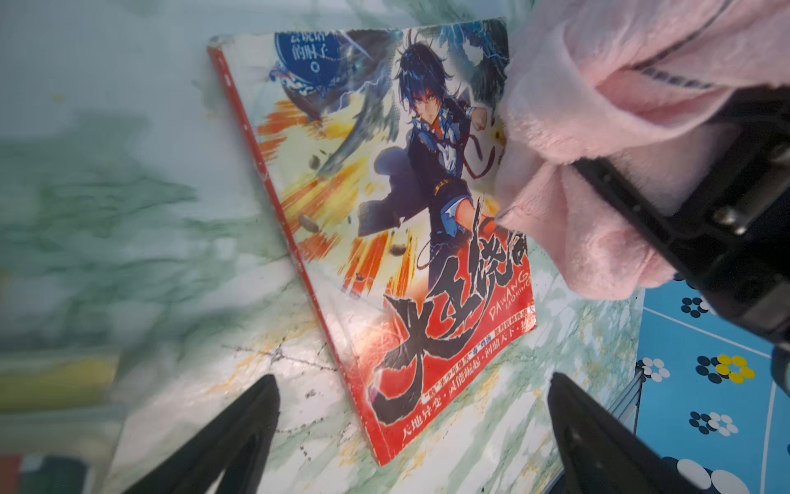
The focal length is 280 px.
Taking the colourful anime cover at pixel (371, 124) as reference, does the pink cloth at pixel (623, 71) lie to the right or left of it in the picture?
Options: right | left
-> right
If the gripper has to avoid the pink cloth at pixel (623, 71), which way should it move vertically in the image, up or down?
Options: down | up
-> down
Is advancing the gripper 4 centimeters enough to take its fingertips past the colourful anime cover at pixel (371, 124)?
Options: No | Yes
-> No
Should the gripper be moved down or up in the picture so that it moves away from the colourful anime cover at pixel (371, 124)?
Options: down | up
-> down
